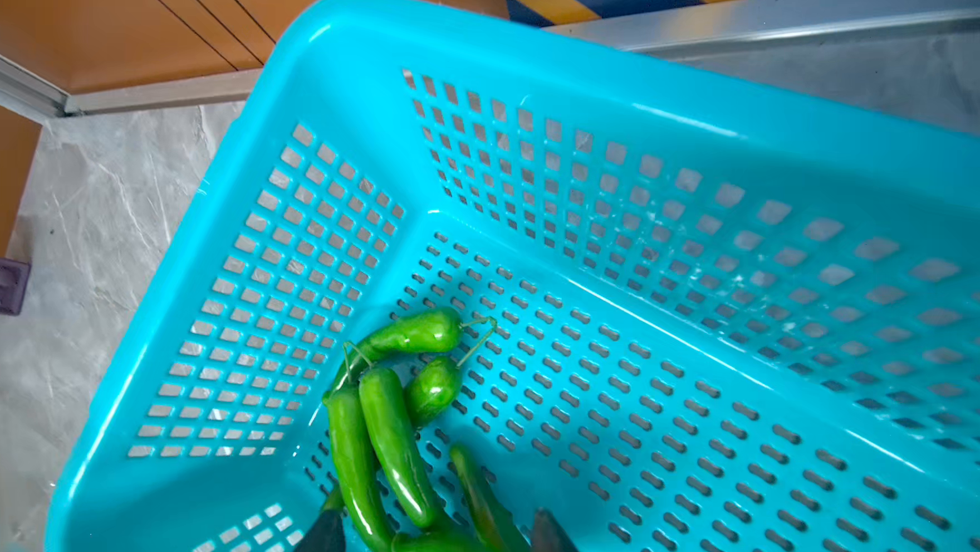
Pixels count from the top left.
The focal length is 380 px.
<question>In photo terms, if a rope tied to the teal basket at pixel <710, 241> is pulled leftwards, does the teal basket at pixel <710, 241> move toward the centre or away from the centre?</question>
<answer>toward the centre</answer>
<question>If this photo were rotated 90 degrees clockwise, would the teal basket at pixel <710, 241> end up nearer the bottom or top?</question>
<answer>bottom</answer>
